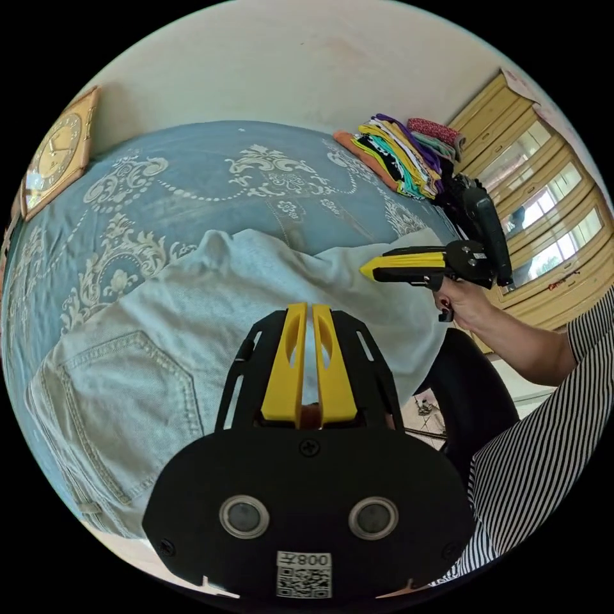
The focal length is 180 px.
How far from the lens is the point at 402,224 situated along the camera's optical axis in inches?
23.60

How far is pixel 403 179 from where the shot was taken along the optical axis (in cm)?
63.4

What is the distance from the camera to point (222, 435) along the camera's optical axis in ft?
0.159

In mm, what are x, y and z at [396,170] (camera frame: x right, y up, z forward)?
(415, 690, 640)

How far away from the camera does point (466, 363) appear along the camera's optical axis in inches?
13.40

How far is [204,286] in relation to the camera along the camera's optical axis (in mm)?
240

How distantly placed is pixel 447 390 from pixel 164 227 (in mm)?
762

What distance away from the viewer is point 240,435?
0.163 ft

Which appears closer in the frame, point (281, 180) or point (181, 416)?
point (181, 416)

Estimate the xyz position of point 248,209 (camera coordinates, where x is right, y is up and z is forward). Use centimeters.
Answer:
(-13.9, 23.5, 35.2)

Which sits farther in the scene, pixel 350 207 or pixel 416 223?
pixel 416 223

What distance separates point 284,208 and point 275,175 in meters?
0.161

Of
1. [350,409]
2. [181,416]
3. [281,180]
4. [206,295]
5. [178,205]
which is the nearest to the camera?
[350,409]

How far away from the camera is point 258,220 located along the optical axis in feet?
1.154

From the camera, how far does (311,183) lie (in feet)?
1.562

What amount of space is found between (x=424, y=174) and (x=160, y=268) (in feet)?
3.305

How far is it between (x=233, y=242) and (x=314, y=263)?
0.148 meters

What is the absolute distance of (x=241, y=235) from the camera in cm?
28.0

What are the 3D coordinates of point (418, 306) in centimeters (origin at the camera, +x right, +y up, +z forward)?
(27.2, 2.0, 40.2)

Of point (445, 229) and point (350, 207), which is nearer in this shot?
point (350, 207)

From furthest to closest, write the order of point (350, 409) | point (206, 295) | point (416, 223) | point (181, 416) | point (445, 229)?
1. point (445, 229)
2. point (416, 223)
3. point (206, 295)
4. point (181, 416)
5. point (350, 409)

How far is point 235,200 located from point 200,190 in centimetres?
9.8

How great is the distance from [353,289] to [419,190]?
809mm
